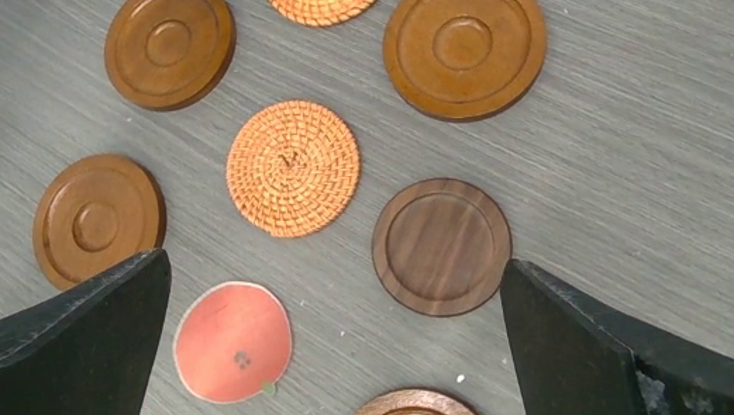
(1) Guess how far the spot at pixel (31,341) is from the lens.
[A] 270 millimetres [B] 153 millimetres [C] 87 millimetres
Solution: C
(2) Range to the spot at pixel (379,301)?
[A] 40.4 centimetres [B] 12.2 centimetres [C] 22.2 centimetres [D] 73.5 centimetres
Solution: A
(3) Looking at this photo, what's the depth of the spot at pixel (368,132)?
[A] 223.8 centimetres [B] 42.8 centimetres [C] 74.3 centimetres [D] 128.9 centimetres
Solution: B
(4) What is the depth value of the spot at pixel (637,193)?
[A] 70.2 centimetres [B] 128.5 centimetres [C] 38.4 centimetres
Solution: C
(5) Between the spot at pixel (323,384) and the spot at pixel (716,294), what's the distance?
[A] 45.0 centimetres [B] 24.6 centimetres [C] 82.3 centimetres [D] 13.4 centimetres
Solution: B
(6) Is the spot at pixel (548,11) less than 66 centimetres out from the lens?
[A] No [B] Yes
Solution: B
